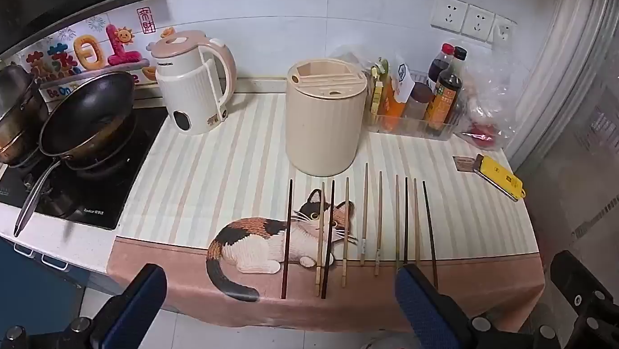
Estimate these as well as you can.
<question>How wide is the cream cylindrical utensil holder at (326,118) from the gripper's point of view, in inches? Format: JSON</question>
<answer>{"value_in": 5.7}</answer>
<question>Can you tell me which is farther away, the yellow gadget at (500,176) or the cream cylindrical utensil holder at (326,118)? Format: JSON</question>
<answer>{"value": "yellow gadget"}</answer>
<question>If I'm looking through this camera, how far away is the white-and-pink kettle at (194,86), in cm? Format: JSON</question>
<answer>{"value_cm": 56.4}</answer>
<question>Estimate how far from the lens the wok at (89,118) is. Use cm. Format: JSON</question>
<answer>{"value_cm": 63.6}</answer>
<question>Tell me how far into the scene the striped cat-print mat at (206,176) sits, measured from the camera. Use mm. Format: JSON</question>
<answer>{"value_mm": 594}</answer>
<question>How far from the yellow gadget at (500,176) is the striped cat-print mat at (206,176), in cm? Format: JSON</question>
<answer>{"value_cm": 73.1}</answer>
